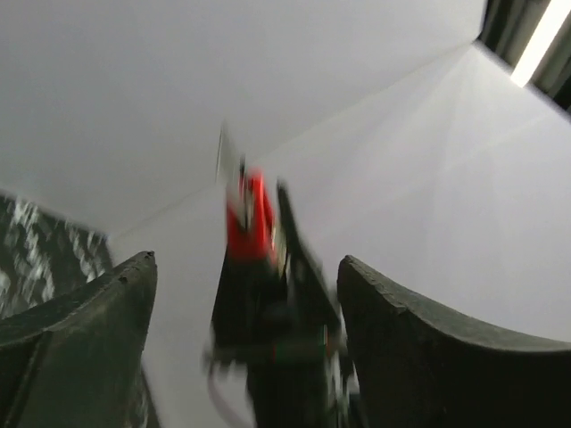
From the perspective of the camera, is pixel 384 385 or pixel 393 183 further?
pixel 393 183

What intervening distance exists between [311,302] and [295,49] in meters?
0.609

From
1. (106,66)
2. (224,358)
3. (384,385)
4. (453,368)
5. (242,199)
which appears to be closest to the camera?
(453,368)

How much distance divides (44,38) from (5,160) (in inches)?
9.18

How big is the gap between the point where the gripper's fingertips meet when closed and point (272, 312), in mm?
56

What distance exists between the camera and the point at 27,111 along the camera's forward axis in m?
0.538

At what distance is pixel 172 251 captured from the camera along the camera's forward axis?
89.0 cm

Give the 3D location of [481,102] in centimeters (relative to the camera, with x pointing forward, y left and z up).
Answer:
(82.0, -39.8, 22.7)

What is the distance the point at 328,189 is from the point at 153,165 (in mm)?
372

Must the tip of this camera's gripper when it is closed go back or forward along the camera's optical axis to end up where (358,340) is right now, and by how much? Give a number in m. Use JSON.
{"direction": "back", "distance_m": 0.025}

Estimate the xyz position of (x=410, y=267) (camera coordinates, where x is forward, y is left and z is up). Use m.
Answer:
(0.749, -0.235, -0.102)

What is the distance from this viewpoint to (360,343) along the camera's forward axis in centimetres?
12.0

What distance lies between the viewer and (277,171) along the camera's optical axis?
2.902 ft

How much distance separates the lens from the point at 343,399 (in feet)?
0.828

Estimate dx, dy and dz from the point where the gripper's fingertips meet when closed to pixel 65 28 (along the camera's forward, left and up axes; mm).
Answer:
(325, 269, 259)

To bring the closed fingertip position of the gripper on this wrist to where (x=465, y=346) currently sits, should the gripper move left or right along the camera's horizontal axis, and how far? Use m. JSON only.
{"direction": "right", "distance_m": 0.045}

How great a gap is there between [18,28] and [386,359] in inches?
22.14

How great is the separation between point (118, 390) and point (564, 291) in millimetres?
767

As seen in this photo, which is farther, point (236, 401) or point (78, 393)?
point (236, 401)

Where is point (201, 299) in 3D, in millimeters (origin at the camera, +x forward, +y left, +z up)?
(834, 186, -187)

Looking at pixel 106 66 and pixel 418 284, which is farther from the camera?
pixel 418 284

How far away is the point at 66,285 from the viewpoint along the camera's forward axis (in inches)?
26.65

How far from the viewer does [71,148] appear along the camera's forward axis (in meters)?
0.634

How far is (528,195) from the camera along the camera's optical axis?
73.5 cm

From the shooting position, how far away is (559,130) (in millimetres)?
758

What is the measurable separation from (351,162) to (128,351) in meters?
0.775

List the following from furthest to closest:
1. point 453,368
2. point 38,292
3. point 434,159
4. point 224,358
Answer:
point 434,159 → point 38,292 → point 224,358 → point 453,368
